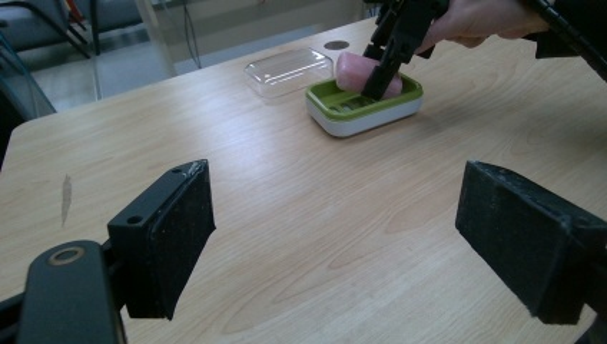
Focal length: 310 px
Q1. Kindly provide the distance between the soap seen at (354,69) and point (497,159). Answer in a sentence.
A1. The distance of the soap seen at (354,69) from point (497,159) is about 18.2 centimetres.

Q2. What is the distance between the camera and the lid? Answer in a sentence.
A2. The camera's distance to the lid comes out to 49.2 centimetres.

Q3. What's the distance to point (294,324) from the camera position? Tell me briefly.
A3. Point (294,324) appears at a camera distance of 21.7 centimetres.

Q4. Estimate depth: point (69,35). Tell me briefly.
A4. Point (69,35) has a depth from the camera of 294.5 centimetres.

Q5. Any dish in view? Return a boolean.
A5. True

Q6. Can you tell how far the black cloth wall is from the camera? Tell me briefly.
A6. I can't spot any black cloth wall.

